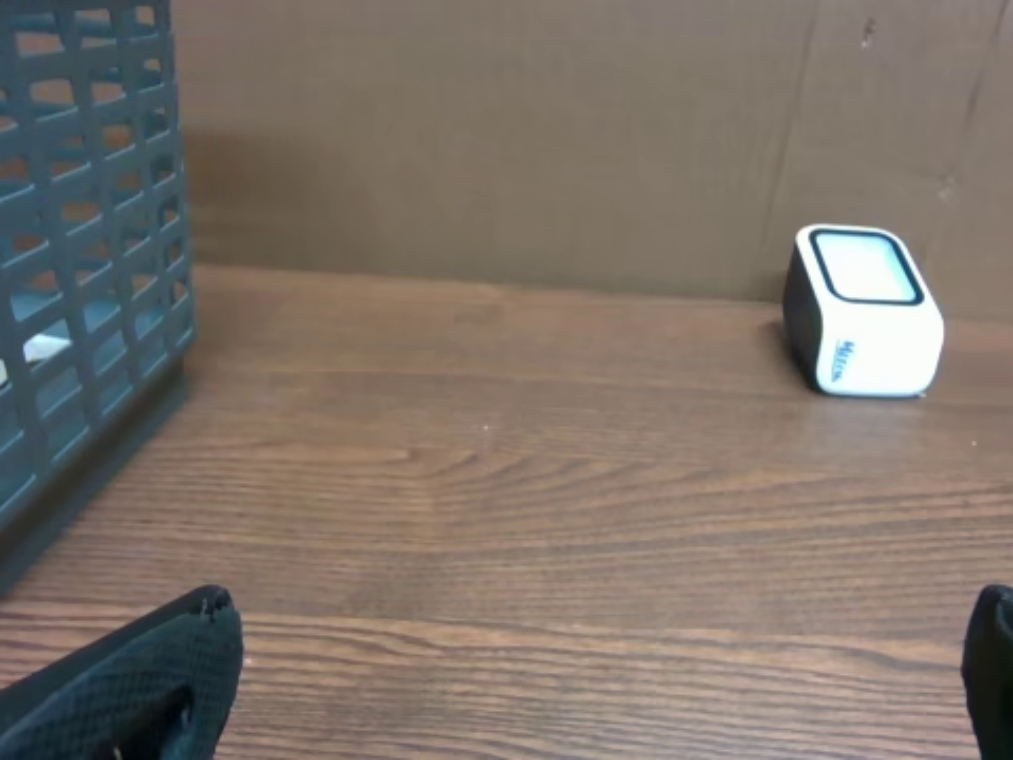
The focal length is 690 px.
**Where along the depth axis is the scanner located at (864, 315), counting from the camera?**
The scanner located at (864, 315) sits about 18.4 inches away.

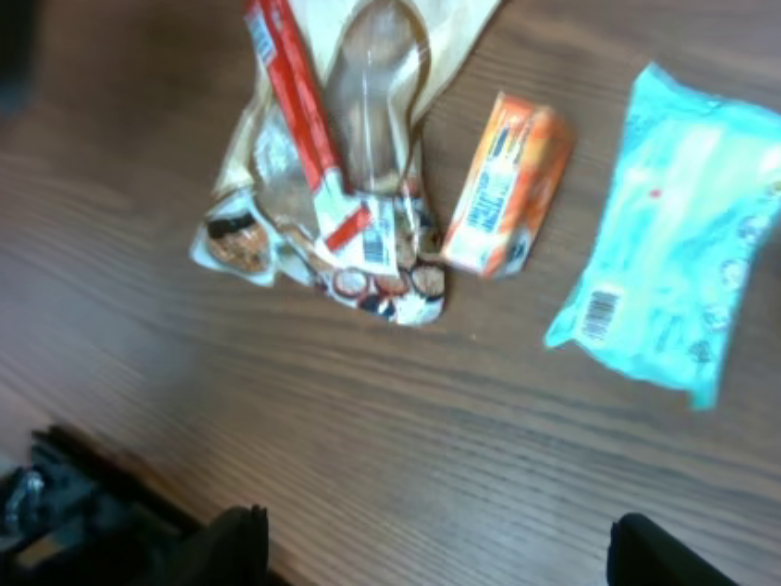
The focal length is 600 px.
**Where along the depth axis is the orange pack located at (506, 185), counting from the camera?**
The orange pack located at (506, 185) sits about 9.8 inches away.

